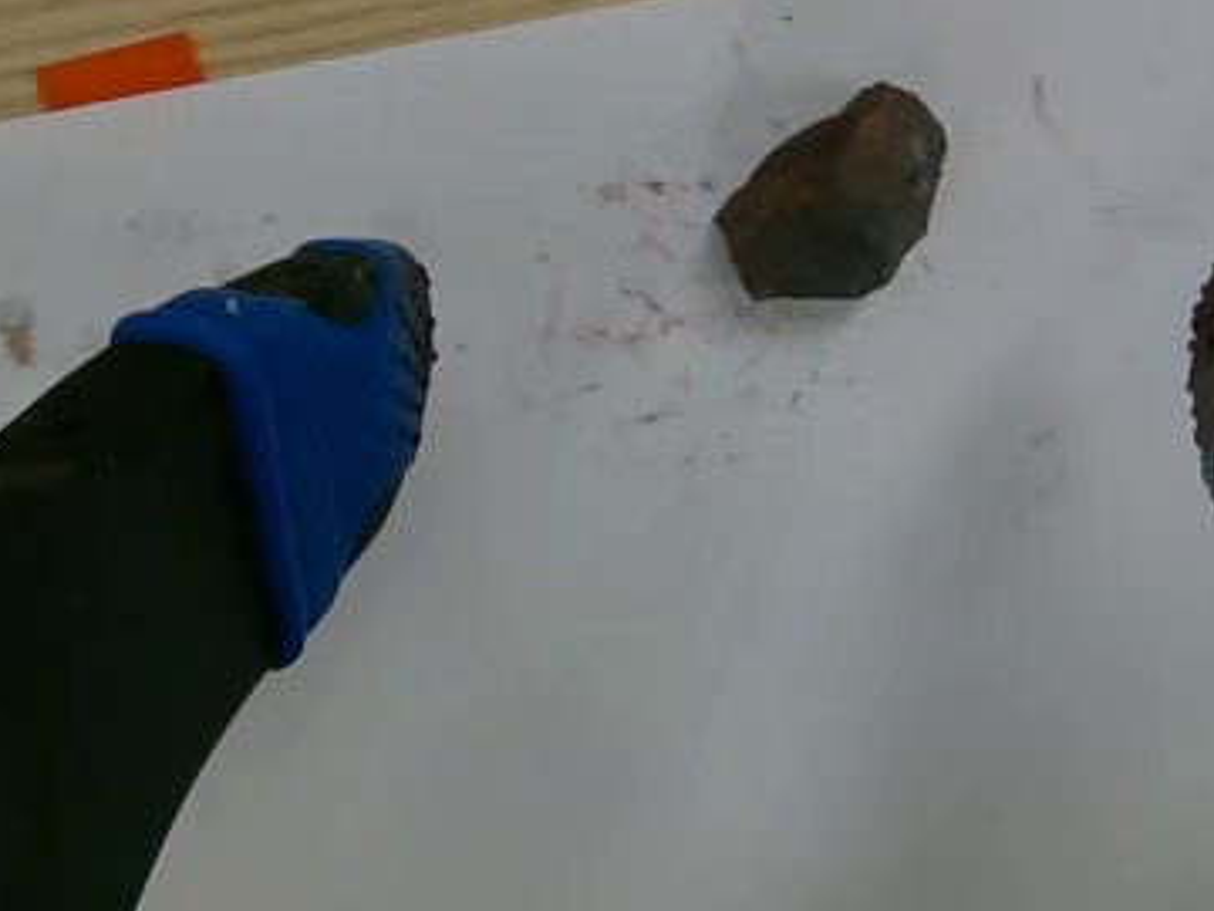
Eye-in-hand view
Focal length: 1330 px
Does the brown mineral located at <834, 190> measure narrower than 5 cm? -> Yes.
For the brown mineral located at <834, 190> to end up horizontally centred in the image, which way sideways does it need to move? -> left
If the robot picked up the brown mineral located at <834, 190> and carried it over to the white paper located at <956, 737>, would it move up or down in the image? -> down
